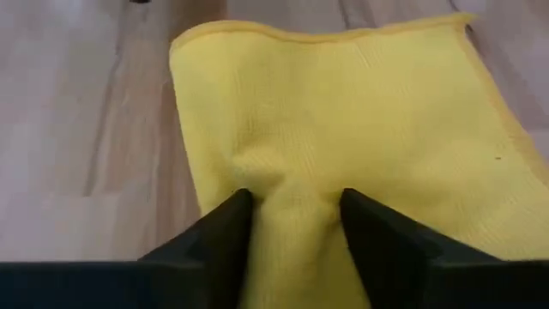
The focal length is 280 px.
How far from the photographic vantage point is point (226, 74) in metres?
0.12

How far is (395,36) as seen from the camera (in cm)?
13.6

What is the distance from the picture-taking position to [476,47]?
0.437ft

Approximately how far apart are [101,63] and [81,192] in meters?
0.07

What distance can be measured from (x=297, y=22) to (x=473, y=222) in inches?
4.70

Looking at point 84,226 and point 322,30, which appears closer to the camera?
point 84,226

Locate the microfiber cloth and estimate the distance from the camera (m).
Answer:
[343, 129], 0.117 m

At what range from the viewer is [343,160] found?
0.11 metres

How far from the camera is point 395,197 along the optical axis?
0.11 meters

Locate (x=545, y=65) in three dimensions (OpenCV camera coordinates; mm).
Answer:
(127, -42, 128)

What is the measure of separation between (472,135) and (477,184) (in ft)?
0.07

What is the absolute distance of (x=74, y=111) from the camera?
12.3cm

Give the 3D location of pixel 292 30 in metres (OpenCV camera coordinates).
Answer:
(0.010, -0.063, 0.140)

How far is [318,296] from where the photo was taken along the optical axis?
9.1 centimetres

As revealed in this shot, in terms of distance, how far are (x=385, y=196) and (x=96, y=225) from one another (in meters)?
0.11

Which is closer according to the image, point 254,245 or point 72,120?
point 254,245

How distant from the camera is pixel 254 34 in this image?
0.13 meters
